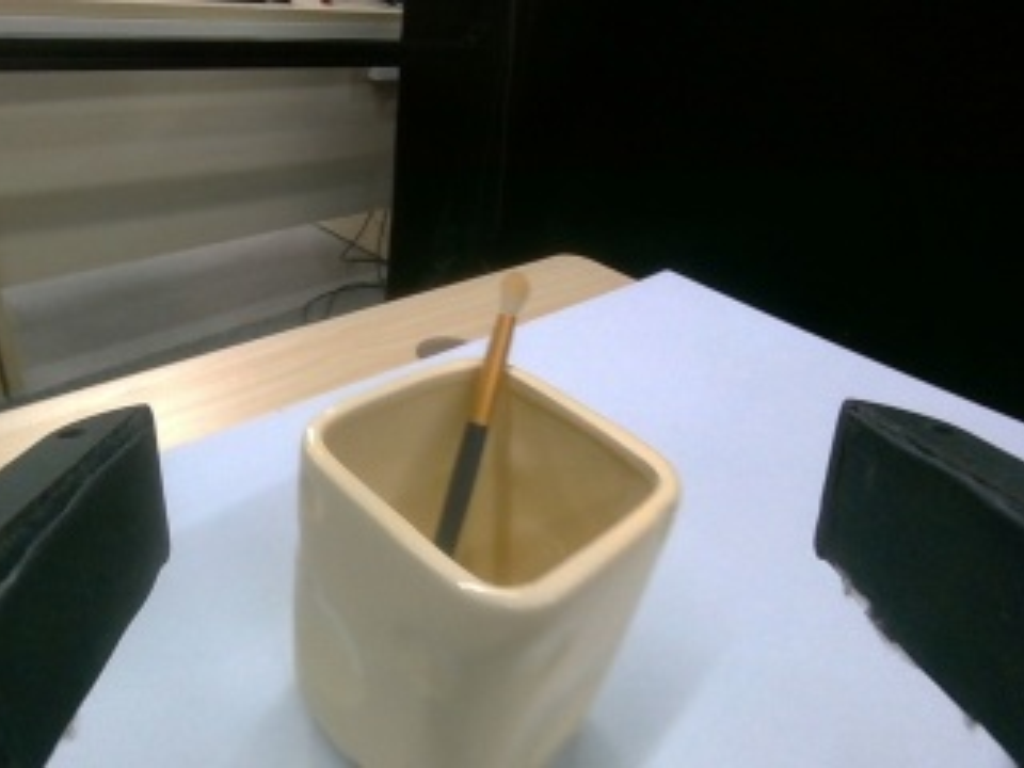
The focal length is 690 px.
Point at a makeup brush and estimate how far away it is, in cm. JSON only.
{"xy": [472, 456], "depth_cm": 21.5}
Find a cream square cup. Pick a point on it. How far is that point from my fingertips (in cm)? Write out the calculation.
Where the fingertips would meet: pixel (487, 423), depth ≈ 11.2 cm
Cream square cup: pixel (452, 648), depth ≈ 15.1 cm
Ahead = object depth − fingertip depth = 15.1 − 11.2 = 3.9 cm
Right of the fingertips ≈ -0.4 cm
Down from the fingertips ≈ 5.2 cm
Distance = √(ahead² + right² + down²) = √(3.9² + (-0.4)² + 5.2²) = 6.5 cm
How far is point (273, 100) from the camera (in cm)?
147.8
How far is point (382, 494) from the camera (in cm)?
22.0
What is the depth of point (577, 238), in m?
1.356
